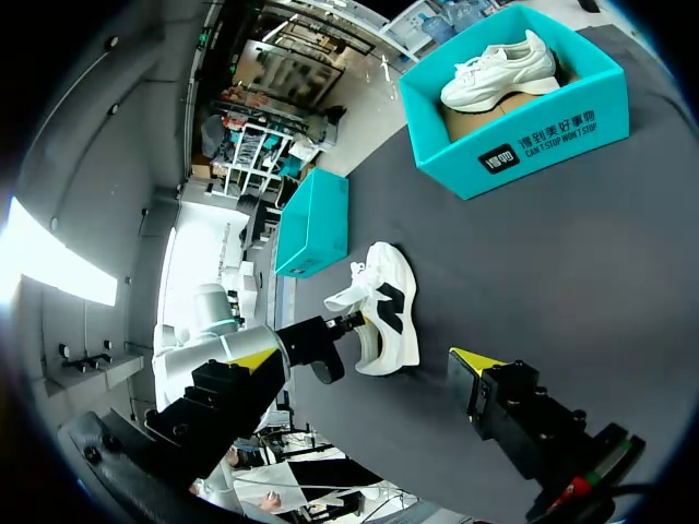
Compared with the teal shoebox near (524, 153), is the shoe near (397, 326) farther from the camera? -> yes
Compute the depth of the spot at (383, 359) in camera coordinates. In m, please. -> approx. 0.40 m
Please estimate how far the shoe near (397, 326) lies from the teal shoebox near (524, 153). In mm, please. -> approx. 373 mm
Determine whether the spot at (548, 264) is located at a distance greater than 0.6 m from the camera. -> no
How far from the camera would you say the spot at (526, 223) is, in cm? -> approx. 29 cm
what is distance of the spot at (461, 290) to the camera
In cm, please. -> approx. 38 cm
